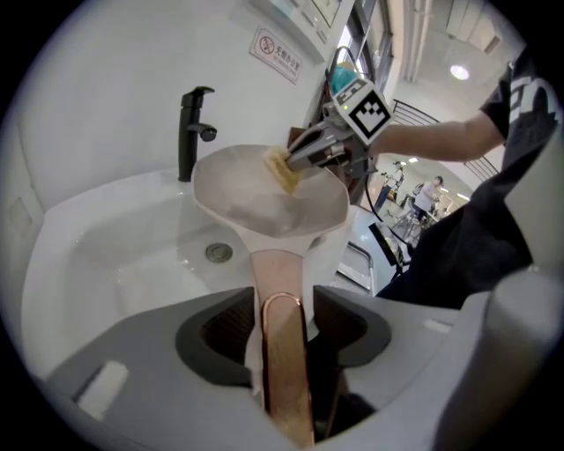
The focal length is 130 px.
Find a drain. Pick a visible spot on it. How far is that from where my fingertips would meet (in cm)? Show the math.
Where the fingertips would meet: pixel (291, 285), depth ≈ 11.0 cm
Drain: pixel (218, 253), depth ≈ 28.0 cm
Forward = object depth - fingertip depth = 28.0 - 11.0 = 17.0 cm
Right of the fingertips ≈ -15.2 cm
Down from the fingertips ≈ 1.3 cm
Total distance = √(forward² + right² + down²) = √(17.0² + (-15.2)² + 1.3²) = 22.8 cm
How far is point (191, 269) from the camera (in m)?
0.230
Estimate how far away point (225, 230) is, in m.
0.336
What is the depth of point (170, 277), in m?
0.200
